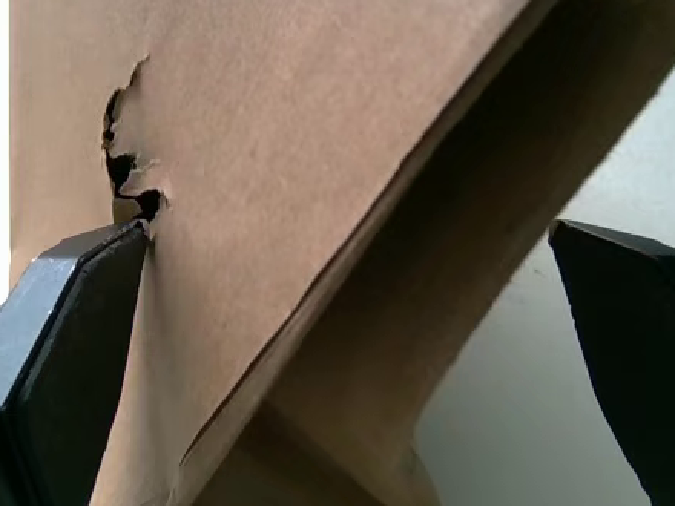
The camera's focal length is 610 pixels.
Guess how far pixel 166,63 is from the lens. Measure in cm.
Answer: Approx. 9.8 centimeters.
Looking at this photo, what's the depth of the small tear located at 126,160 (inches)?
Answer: Approx. 4.2 inches.
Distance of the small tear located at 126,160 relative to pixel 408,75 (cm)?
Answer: Approx. 6.6 centimeters.
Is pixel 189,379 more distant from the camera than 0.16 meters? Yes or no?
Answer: No.
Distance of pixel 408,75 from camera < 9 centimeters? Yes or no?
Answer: Yes.
